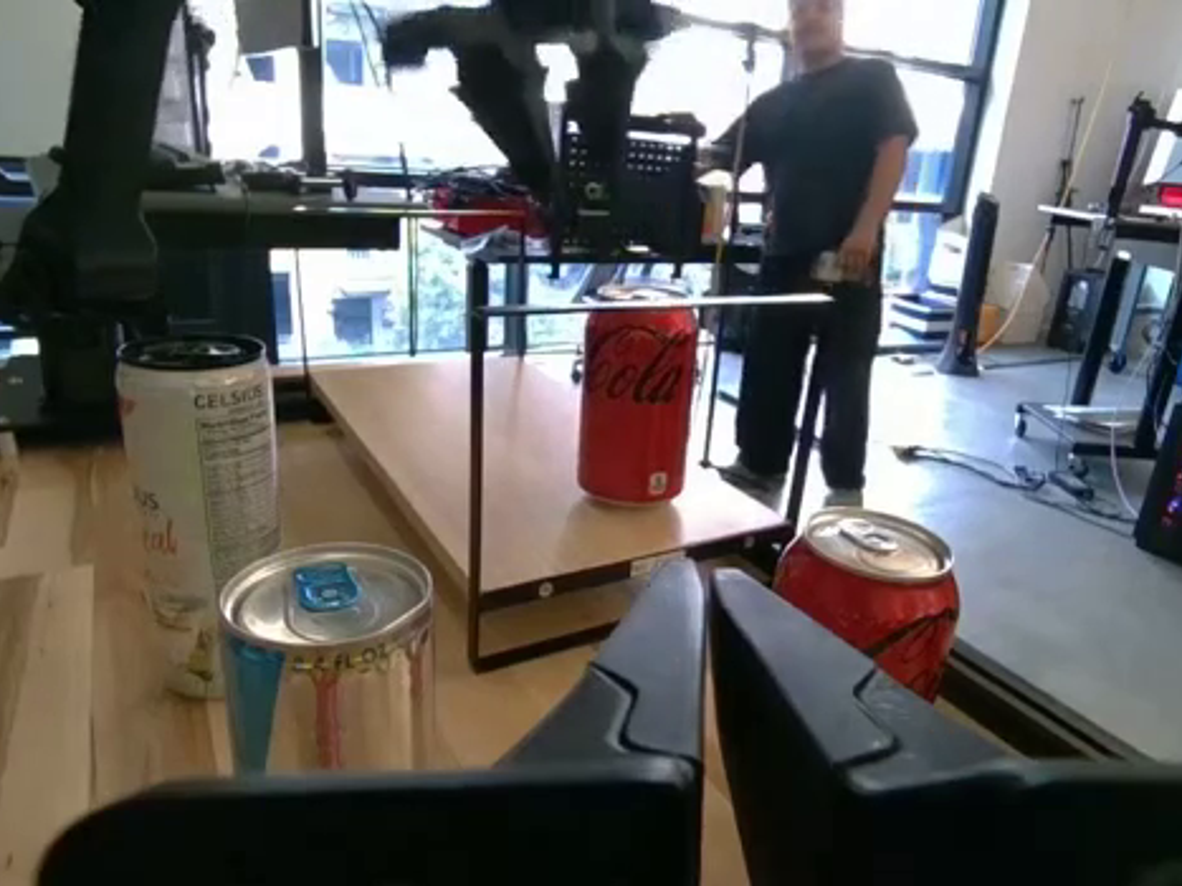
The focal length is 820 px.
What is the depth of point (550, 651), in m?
0.424
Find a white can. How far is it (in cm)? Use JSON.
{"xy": [193, 378], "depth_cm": 31.2}
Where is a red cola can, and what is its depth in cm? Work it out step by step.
Location: (639, 380)
Edge pixels: (632, 503), (642, 308)
Apparent span = sqrt((642 - 632)^2 + (503 - 308)^2) = 195 px
Real span ≈ 11.5 cm
Distance from the camera = focal length * real span / apparent span = 820 * 11.5 / 195 = 48.4 cm
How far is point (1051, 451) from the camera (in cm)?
351.5
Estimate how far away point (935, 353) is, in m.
4.939
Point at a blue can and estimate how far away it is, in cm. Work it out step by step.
Location: (322, 606)
Edge pixels: (221, 659), (431, 659)
Apparent span = 431 - 221 = 210 px
Real span ≈ 5.1 cm
Distance from the camera = focal length * real span / apparent span = 820 * 5.1 / 210 = 19.9 cm
